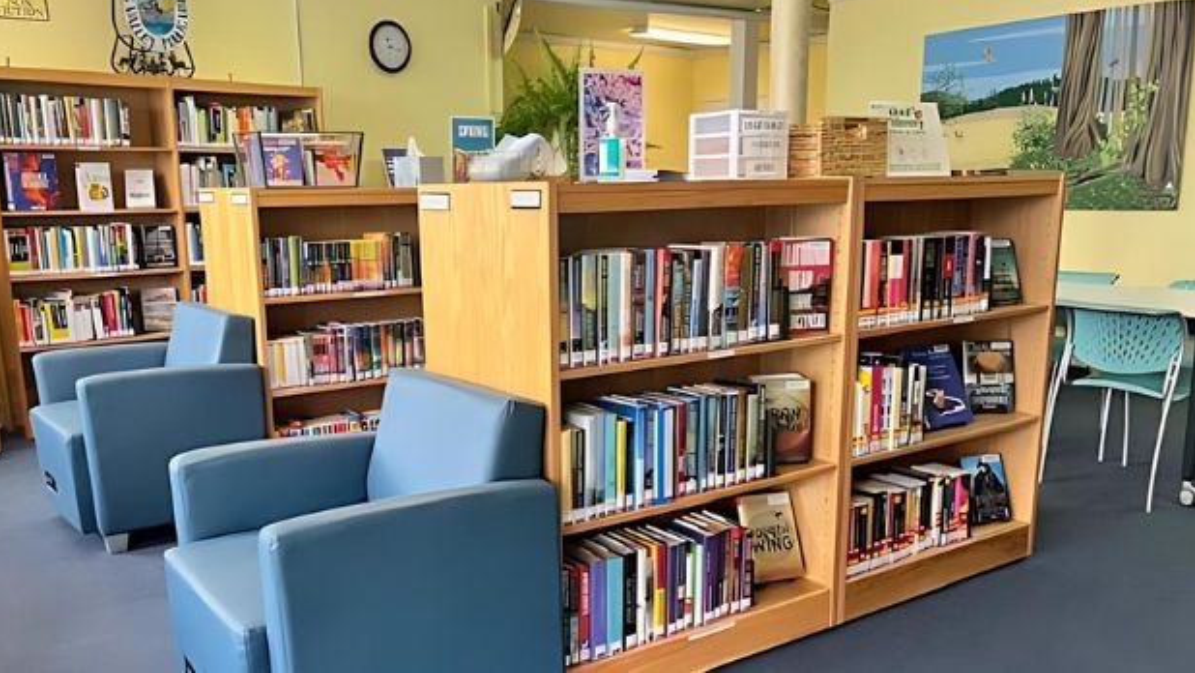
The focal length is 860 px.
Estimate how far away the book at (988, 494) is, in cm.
309.2
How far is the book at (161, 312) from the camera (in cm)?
506.6
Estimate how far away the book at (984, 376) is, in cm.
310.4
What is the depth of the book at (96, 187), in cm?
481.6
